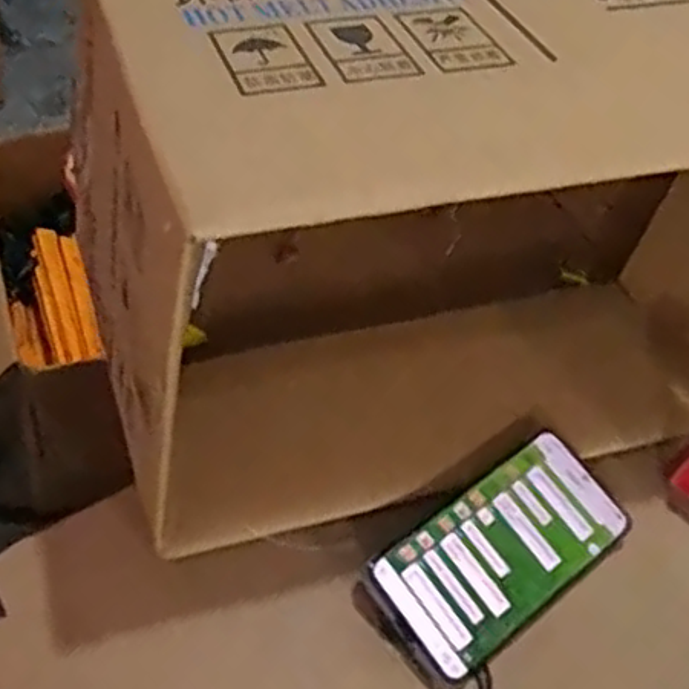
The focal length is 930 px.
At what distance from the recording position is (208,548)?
0.551 metres

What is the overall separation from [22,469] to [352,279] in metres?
0.805

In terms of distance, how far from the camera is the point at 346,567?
57.0 cm

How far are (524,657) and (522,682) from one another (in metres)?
0.014

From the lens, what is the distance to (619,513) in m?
0.613

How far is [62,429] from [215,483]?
0.837 m

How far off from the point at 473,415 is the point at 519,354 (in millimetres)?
58

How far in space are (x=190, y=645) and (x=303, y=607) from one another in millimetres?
66

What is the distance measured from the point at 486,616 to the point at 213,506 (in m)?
0.165

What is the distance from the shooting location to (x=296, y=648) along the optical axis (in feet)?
1.737

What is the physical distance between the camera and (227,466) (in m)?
0.577

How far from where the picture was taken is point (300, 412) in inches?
23.65

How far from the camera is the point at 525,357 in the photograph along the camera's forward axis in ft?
2.117

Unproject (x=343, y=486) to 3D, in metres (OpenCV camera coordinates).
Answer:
(-0.003, 0.085, 0.589)

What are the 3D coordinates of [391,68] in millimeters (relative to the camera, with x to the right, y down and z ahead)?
(24, -142, 467)

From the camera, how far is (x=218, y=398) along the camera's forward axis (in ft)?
1.944

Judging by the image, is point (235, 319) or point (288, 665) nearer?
point (288, 665)

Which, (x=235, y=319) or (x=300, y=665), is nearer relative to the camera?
(x=300, y=665)

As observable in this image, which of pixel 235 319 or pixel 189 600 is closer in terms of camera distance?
pixel 189 600

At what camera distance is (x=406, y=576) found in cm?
54.8

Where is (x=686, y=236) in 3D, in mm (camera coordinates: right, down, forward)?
(225, -74, 643)
